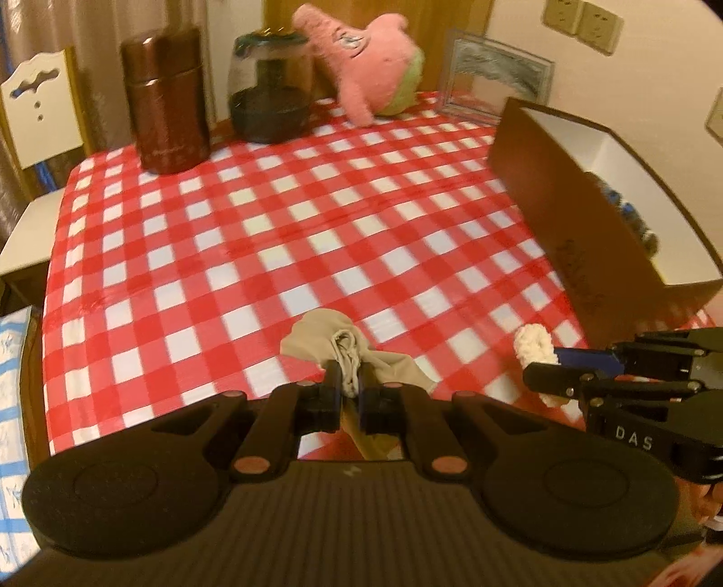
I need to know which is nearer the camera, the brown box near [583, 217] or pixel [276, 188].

The brown box near [583, 217].

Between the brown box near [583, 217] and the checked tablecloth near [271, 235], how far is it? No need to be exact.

Roughly 33 centimetres.

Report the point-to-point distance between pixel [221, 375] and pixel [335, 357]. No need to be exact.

Roughly 13 centimetres.

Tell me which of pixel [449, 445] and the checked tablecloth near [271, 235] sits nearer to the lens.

Pixel [449, 445].

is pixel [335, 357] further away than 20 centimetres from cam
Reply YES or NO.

NO.

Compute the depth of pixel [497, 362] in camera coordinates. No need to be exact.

Roughly 27 centimetres.

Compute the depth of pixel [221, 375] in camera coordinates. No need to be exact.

Roughly 24 centimetres.

